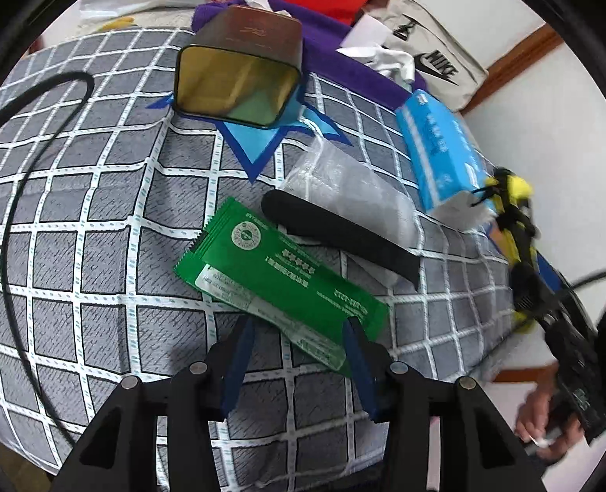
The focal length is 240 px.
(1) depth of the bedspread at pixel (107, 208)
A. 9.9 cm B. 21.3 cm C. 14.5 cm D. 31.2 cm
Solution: A
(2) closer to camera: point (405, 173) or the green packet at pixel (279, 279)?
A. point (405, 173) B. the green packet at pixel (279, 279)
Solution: B
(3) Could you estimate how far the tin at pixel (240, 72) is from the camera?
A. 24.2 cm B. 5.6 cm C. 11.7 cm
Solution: C
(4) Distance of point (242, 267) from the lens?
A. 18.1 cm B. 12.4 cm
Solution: B
